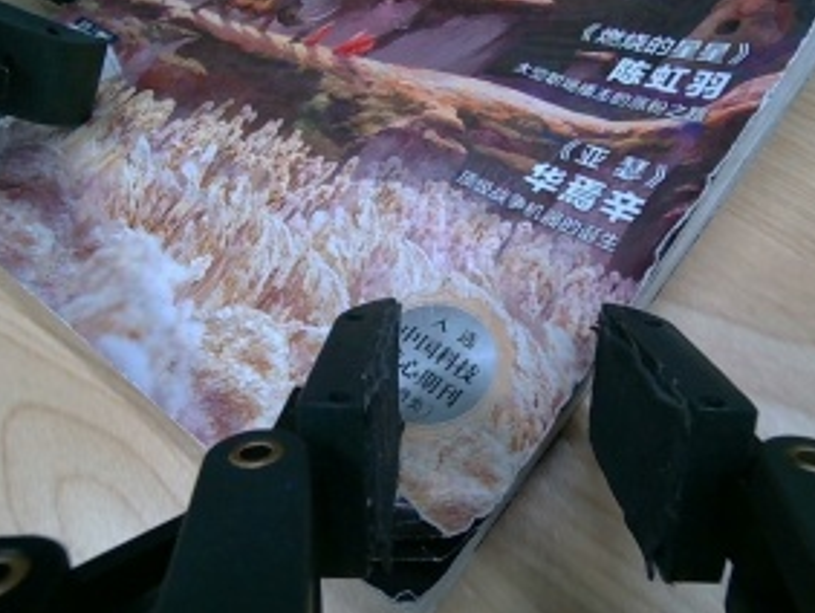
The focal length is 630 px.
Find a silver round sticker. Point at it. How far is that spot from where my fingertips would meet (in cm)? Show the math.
Where the fingertips would meet: pixel (496, 371), depth ≈ 11.2 cm
Silver round sticker: pixel (449, 354), depth ≈ 10.2 cm
Ahead = object depth − fingertip depth = 10.2 − 11.2 = -1.0 cm
Right of the fingertips ≈ -0.8 cm
Down from the fingertips ≈ -0.3 cm
Total distance = √(ahead² + right² + down²) = √((-1.0)² + (-0.8)² + (-0.3)²) = 1.3 cm
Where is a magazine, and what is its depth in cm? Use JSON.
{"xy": [463, 151], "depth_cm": 12.8}
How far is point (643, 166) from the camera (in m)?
0.114
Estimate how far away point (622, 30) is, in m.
0.141
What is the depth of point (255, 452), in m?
0.069
